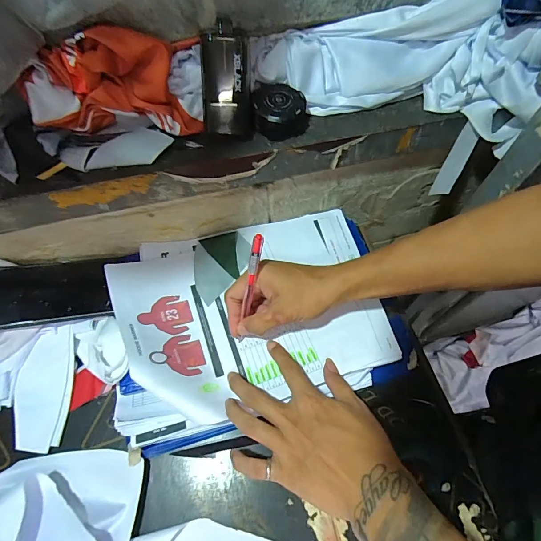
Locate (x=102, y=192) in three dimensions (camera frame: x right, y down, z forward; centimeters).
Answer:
(-17.0, -7.9, 35.4)

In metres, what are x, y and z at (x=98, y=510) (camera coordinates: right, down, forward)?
(-0.175, 0.244, 0.357)

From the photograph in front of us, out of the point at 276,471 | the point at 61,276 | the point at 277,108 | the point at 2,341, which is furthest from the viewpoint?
the point at 61,276

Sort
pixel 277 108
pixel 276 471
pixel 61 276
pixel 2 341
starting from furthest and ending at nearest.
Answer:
pixel 61 276 → pixel 2 341 → pixel 277 108 → pixel 276 471

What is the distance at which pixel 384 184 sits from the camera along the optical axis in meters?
0.49

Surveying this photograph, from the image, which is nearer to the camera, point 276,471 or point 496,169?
point 276,471

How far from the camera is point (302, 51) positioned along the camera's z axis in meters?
0.36

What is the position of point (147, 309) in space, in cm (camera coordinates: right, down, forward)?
(-14.4, 4.6, 41.2)

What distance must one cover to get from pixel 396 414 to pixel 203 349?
0.23 m

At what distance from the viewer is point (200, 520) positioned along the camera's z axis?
35.6 cm

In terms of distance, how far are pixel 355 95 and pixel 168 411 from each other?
1.327ft

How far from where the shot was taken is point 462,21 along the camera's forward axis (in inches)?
14.06

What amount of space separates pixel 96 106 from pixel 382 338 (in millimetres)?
391

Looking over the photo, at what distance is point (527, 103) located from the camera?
14.89 inches

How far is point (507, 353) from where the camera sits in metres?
1.10

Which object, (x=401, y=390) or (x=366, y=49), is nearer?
(x=366, y=49)

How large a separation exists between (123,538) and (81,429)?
0.12 metres

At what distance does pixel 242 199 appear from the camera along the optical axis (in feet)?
1.41

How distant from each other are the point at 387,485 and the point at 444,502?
0.523ft

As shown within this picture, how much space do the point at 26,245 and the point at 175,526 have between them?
34.6 cm

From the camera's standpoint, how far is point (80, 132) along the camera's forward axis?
0.35 meters

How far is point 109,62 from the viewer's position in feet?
1.01
